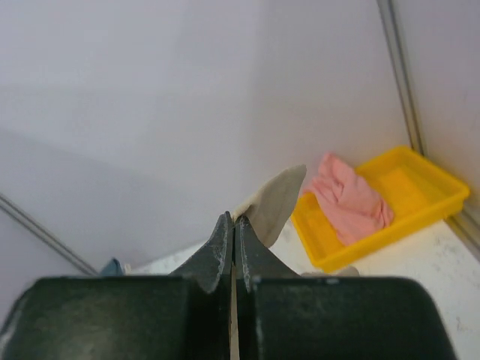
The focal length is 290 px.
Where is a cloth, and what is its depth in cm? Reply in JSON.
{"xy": [354, 208], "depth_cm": 70.1}
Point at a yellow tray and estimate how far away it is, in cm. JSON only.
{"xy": [422, 194], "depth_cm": 69.9}
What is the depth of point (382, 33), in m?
0.65
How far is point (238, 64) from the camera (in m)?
0.69
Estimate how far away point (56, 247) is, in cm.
102.1
